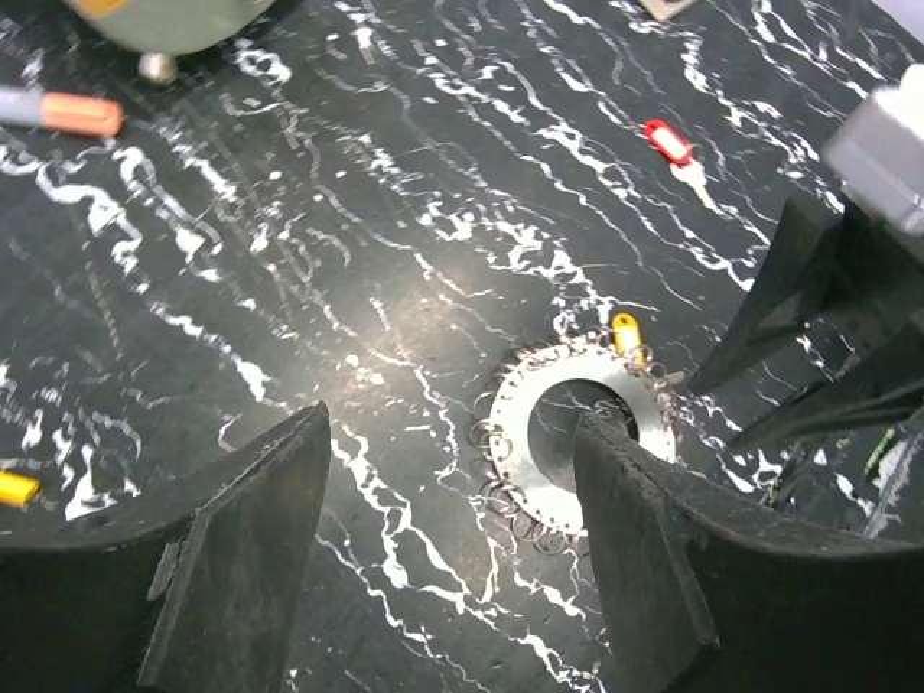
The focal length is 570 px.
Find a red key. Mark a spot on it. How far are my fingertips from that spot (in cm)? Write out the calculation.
Where the fingertips would meet: at (444, 422), depth ≈ 14.9 cm
Red key: at (669, 140), depth ≈ 49.3 cm
Forward = object depth − fingertip depth = 49.3 − 14.9 = 34.4 cm
Right of the fingertips ≈ 19.3 cm
Down from the fingertips ≈ -20.3 cm
Distance = √(forward² + right² + down²) = √(34.4² + 19.3² + (-20.3)²) = 44.4 cm
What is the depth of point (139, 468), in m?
0.36
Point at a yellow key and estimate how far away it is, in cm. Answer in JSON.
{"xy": [622, 331], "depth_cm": 44.3}
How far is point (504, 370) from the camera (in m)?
0.42
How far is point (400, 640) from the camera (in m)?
0.36
